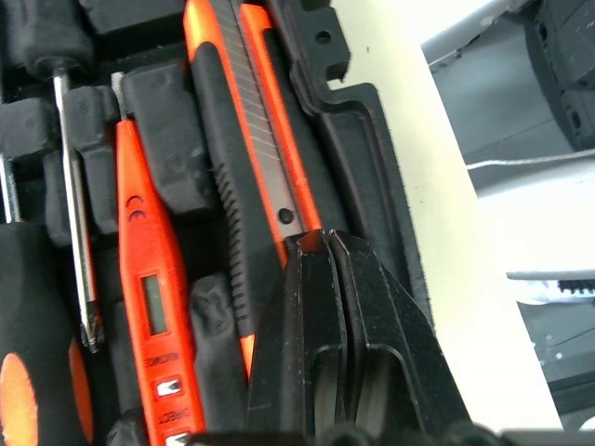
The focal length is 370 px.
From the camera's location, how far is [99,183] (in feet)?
0.38

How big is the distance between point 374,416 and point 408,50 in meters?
0.13

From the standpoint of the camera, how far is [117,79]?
12.0 cm

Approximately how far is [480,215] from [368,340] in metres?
0.09

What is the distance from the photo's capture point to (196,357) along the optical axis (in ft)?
0.34

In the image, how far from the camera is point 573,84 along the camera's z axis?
11.36 inches

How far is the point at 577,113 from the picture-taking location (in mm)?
297

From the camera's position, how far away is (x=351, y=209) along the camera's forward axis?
108 mm

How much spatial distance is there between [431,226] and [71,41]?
137 mm

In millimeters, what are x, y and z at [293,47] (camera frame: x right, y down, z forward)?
(-2, -56, 116)

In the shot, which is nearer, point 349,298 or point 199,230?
point 349,298

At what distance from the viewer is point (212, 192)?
114 mm

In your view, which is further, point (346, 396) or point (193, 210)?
point (193, 210)

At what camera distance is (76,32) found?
122mm

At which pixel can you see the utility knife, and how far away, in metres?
(252, 139), 0.109 metres

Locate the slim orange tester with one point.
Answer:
[150, 280]

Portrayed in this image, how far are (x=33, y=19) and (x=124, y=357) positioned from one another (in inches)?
4.46

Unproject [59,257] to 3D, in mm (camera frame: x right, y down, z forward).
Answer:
(-76, 11, 117)
